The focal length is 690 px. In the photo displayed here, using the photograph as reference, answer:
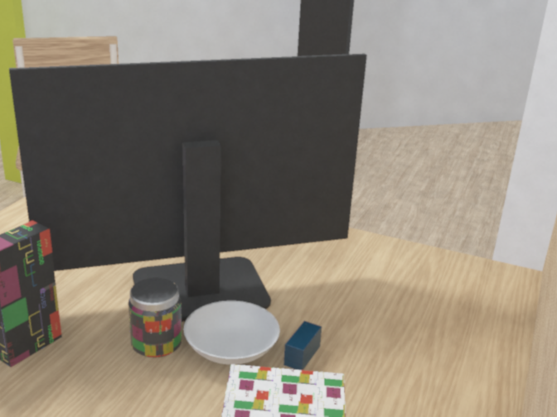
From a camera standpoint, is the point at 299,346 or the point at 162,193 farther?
the point at 162,193

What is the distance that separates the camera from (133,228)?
110.0cm

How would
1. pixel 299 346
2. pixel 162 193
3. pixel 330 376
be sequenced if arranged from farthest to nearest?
pixel 162 193, pixel 299 346, pixel 330 376

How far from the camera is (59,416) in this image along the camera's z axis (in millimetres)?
909

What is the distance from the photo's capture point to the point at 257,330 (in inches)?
42.63

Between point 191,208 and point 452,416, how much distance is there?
48.9 centimetres

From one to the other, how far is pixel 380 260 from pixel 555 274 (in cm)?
42.5

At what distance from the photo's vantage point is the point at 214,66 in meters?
1.022

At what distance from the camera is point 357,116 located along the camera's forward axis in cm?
113.2

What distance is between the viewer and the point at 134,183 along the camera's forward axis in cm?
106.6

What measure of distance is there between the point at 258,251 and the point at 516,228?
56.42 inches

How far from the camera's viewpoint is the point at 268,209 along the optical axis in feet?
3.807

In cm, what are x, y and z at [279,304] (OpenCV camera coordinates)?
(0.2, 16.3, 117.2)

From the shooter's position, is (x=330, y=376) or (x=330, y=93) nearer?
(x=330, y=376)

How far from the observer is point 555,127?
227.4cm

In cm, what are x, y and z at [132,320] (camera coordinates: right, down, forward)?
(-21.5, 16.5, 100.8)

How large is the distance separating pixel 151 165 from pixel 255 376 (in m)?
0.374
